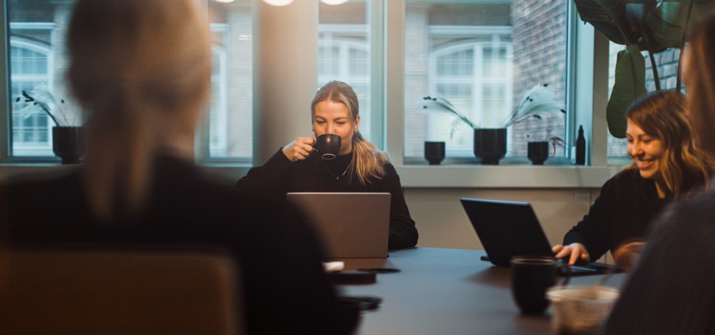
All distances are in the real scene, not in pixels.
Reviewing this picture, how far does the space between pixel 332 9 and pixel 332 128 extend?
57.7 inches

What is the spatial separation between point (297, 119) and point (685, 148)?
2055mm

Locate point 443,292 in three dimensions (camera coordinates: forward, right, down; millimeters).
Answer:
(1505, 211, 309)

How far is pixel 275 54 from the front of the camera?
141 inches

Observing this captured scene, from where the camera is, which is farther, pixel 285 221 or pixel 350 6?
pixel 350 6

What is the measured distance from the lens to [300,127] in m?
3.63

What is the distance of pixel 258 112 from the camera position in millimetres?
3623

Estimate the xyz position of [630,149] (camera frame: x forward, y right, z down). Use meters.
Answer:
(2.56, 1.14, -0.08)

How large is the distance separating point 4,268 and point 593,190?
147 inches

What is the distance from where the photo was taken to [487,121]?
4.07 m

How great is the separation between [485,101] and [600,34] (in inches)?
32.7

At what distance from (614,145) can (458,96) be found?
1.12 metres

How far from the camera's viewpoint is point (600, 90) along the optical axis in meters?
3.95

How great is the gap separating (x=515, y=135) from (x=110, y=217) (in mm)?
3610

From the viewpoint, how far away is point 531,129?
4.08 m

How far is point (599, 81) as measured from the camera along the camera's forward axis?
13.0 feet

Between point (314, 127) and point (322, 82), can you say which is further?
point (322, 82)

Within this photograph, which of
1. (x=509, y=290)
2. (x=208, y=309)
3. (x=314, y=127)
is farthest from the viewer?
(x=314, y=127)

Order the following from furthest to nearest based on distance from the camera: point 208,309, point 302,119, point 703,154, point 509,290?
point 302,119 → point 703,154 → point 509,290 → point 208,309

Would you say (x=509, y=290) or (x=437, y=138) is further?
(x=437, y=138)

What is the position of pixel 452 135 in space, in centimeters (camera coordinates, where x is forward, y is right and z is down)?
(407, 64, -21)

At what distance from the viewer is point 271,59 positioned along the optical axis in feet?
11.8

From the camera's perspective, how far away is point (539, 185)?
150 inches
